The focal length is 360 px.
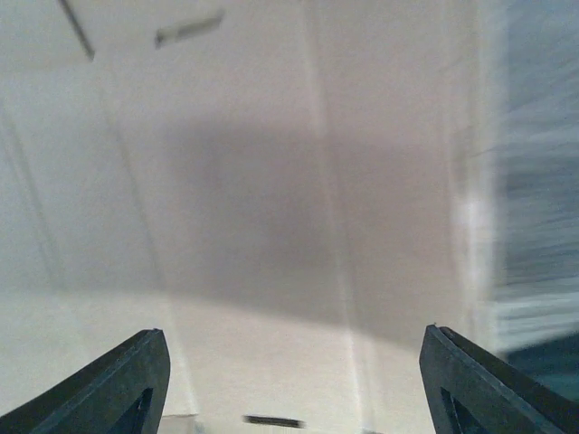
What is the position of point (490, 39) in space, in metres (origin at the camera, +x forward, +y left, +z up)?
(0.248, -0.140, 0.128)

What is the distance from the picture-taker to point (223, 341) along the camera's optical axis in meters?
0.211

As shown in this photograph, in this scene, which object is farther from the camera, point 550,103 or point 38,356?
point 550,103

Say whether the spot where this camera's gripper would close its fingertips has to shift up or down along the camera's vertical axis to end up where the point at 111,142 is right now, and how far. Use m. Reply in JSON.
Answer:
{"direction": "up", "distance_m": 0.078}

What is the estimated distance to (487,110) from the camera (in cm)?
24.1

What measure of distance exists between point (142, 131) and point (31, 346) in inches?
5.65

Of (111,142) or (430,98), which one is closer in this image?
(111,142)

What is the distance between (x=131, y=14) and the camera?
0.602 ft

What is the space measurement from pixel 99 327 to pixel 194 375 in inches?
2.51

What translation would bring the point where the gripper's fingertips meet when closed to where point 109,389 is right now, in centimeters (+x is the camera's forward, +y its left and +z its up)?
(-3.0, 3.5, 0.3)

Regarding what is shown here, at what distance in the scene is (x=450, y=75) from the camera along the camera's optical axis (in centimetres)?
23.8

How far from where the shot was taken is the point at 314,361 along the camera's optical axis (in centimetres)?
21.4

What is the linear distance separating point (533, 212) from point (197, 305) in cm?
22.7

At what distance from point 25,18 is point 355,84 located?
0.562ft

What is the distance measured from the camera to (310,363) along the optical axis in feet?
0.699

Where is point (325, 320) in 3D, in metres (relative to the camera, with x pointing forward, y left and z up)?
(0.217, -0.020, -0.061)

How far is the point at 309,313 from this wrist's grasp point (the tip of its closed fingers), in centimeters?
12.4

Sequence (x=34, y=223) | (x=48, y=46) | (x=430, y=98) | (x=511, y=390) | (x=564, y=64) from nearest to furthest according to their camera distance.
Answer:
(x=511, y=390)
(x=48, y=46)
(x=34, y=223)
(x=430, y=98)
(x=564, y=64)

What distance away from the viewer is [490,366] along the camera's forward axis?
6.8 cm

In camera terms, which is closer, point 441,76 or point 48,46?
point 48,46

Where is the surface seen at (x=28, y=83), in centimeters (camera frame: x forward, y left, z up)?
(18.3, 13.9, 7.2)

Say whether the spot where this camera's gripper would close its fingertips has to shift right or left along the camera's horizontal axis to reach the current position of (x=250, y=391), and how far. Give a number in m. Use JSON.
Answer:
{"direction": "left", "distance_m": 0.026}

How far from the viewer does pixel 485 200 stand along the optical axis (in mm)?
234

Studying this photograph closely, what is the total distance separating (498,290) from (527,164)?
0.089m

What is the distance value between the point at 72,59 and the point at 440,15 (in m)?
0.229

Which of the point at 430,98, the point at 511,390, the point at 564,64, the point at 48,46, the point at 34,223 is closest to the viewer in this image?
the point at 511,390

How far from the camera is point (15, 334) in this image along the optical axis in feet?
0.679
